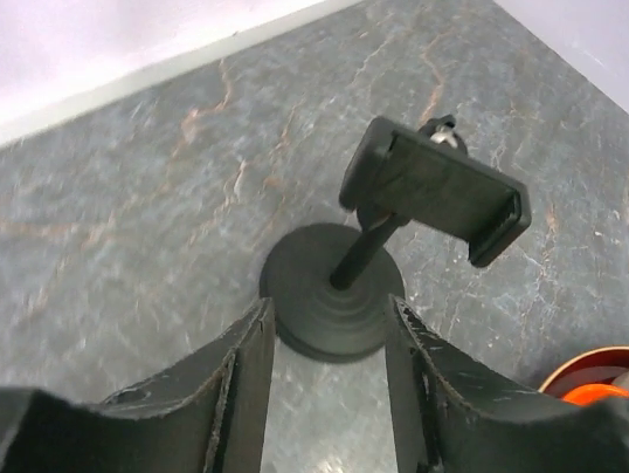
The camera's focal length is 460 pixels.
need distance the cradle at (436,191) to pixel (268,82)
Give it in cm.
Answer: Roughly 30.4 cm
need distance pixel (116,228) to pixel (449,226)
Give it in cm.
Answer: Roughly 24.4 cm
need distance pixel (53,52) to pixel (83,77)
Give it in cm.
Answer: Roughly 3.3 cm
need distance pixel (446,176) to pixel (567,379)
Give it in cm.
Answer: Roughly 26.2 cm
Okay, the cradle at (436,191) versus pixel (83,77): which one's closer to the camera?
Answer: The cradle at (436,191)
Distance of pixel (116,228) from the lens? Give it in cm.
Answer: Roughly 33.7 cm
